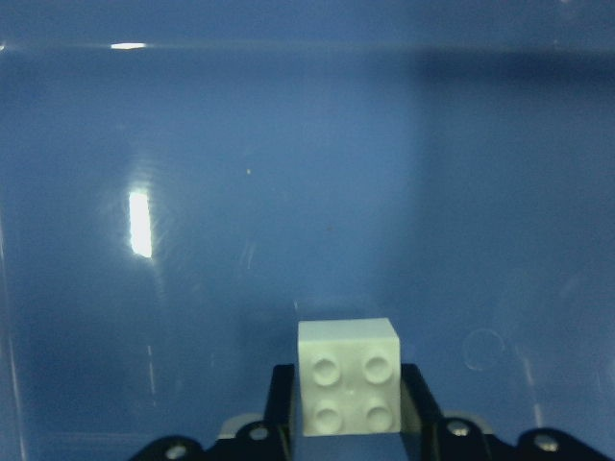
- Less than 200 mm from the camera: is that where the surface at (478, 126) is?
- yes
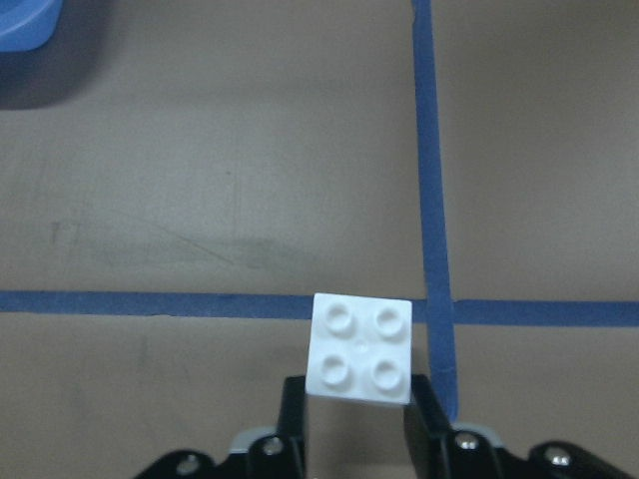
- Less than 45 mm from the camera: is that where the surface at (481, 445) is?
- no
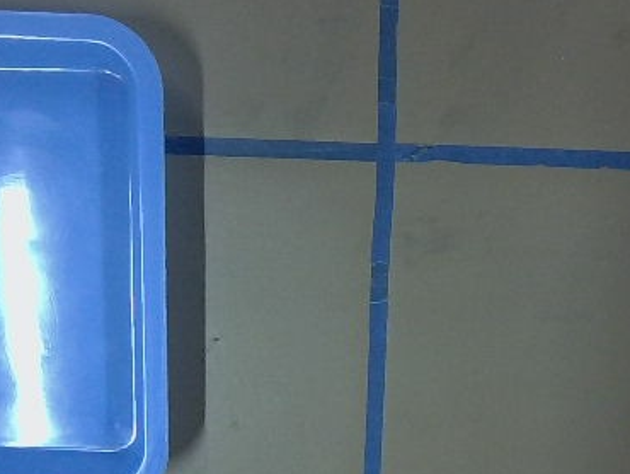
- Less than 740 mm from the camera: is that where the surface at (469, 123) is?
- yes
